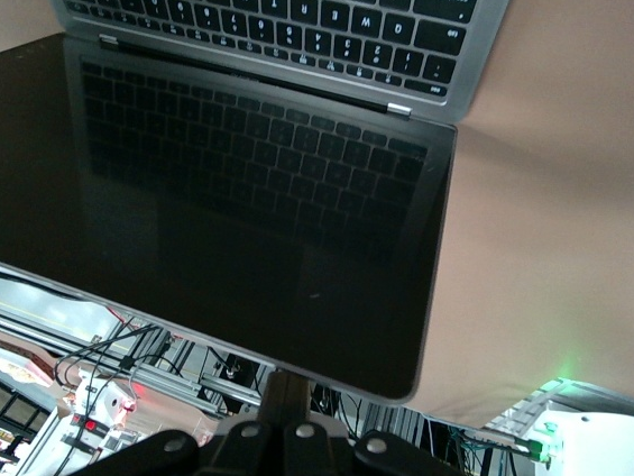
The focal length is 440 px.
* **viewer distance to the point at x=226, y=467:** 3.9 inches
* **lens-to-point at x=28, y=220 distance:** 7.0 inches
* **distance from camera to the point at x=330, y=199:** 8.3 inches
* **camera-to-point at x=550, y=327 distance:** 16.8 inches
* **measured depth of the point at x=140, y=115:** 9.8 inches
